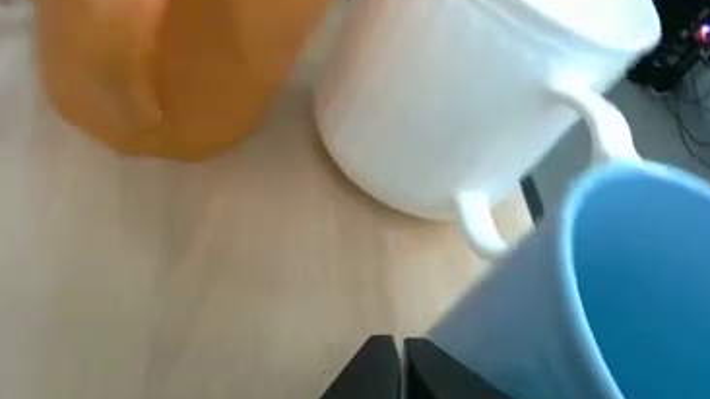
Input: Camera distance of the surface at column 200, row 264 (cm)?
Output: approx. 17.8 cm
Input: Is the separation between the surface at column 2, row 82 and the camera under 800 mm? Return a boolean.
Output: true
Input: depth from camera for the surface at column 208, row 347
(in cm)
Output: approx. 16.2 cm
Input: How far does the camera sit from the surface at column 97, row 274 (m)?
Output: approx. 0.161 m
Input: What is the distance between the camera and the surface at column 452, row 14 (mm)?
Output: approx. 168 mm
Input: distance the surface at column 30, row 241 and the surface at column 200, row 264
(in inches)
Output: approx. 1.7 in
